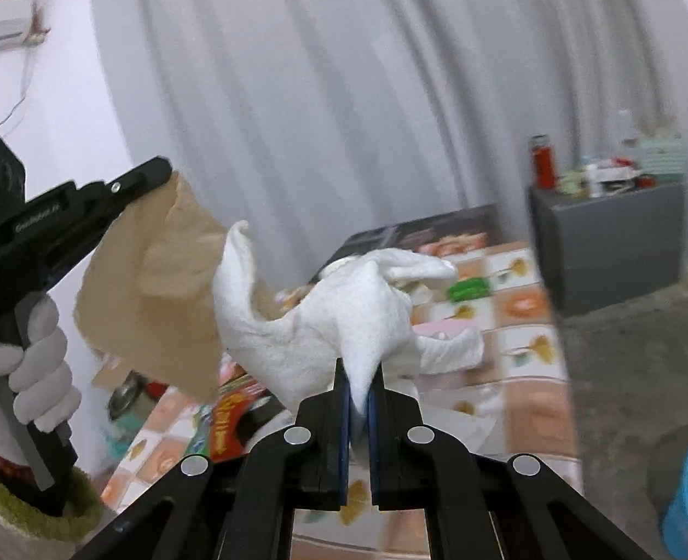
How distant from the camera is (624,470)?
456 millimetres

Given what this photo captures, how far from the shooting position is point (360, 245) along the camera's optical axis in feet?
3.747

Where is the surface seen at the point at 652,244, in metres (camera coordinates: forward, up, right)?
(0.753, 0.127, 1.003)

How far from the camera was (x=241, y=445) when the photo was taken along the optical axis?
315 mm

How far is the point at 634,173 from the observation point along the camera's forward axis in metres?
0.764

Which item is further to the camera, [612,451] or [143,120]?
[143,120]

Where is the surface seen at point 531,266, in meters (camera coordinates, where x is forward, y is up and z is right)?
(0.499, 0.024, 0.311)

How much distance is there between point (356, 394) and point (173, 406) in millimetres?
553

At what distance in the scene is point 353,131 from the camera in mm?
1149

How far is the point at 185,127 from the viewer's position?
1255mm

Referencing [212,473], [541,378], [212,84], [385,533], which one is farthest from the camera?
[212,84]

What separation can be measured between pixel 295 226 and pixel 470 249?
0.784 metres

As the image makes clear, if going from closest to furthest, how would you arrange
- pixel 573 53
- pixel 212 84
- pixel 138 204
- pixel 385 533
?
pixel 138 204 → pixel 385 533 → pixel 573 53 → pixel 212 84

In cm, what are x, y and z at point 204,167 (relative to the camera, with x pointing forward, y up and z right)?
(132.8, 48.7, -61.1)

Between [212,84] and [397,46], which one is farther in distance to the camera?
[212,84]

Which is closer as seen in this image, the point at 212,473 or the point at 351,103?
the point at 212,473

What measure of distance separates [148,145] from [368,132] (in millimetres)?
971

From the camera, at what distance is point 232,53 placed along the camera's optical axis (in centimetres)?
106.8

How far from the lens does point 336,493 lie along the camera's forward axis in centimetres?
6.3

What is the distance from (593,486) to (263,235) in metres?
1.440

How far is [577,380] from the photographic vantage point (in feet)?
2.464

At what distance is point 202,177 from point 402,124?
2.863ft

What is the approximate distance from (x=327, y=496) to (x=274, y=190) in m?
1.348
